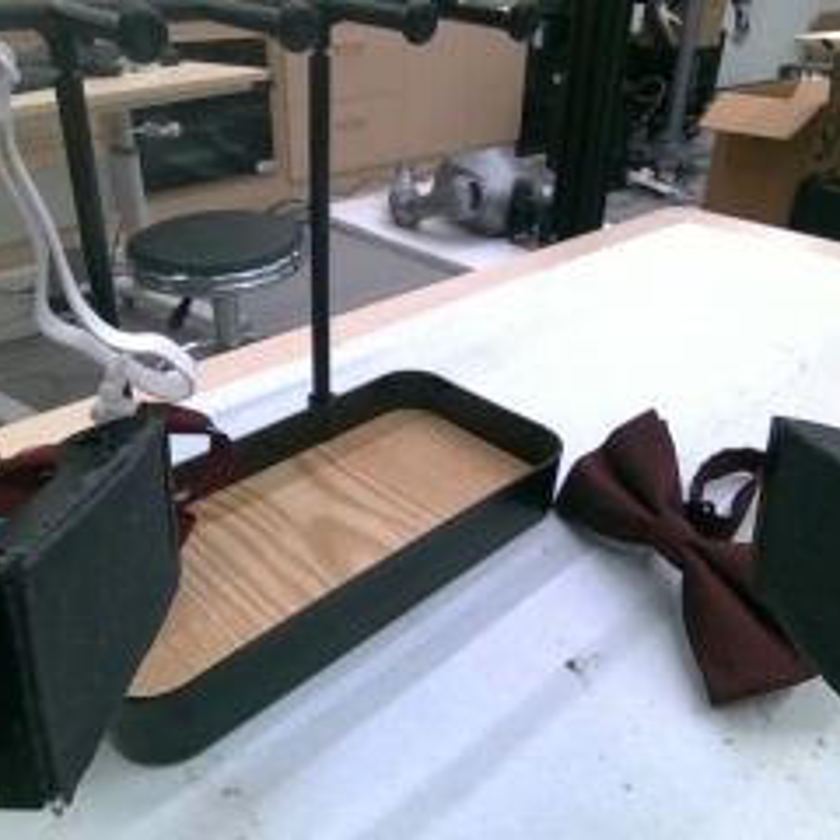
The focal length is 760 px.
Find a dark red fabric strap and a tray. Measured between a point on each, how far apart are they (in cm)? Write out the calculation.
Dark red fabric strap: pixel (621, 502), depth: about 28.9 cm
Tray: pixel (397, 481), depth: about 32.3 cm
Difference across the image: about 8.5 cm
Depth difference = 32.3 - 28.9 = 3.4 cm
Straight-line distance = sqrt(difference across the image^2 + depth difference^2) = sqrt(8.5^2 + 3.4^2) = 9.2 cm
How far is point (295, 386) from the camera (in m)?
0.41
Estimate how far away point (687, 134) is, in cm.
385.7
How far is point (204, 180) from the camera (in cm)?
289.2
